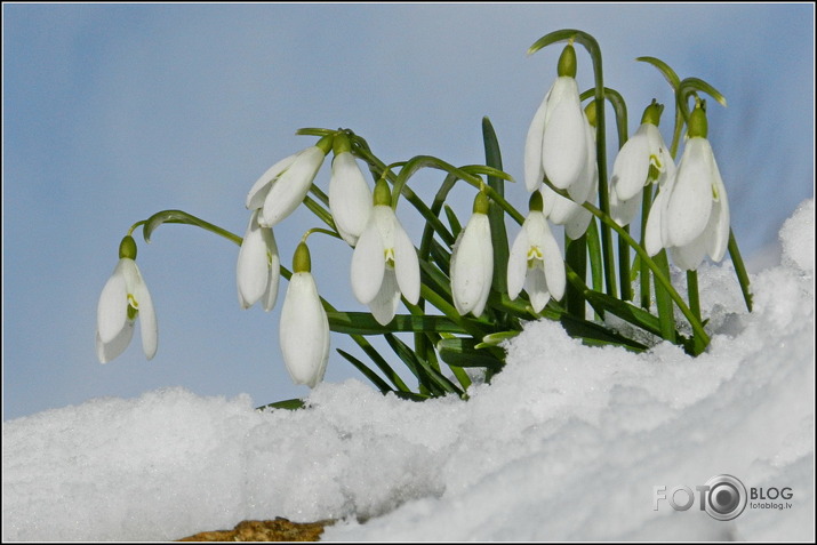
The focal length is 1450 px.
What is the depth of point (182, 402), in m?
0.29
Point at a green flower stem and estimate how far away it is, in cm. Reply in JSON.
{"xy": [739, 270], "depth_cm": 29.6}
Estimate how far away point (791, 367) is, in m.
0.22
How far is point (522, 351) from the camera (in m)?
0.27
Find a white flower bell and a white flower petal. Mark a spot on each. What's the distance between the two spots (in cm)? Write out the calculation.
White flower bell: pixel (691, 205), depth ≈ 25.8 cm
White flower petal: pixel (304, 331), depth ≈ 27.1 cm
Offset in the image plane ≈ 7.4 cm
Depth offset = 27.1 − 25.8 = 1.3 cm
Distance = √(offset in the image plane² + depth offset²) = √(7.4² + 1.3²) = 7.5 cm
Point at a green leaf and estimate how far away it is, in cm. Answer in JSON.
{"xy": [391, 327], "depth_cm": 30.5}
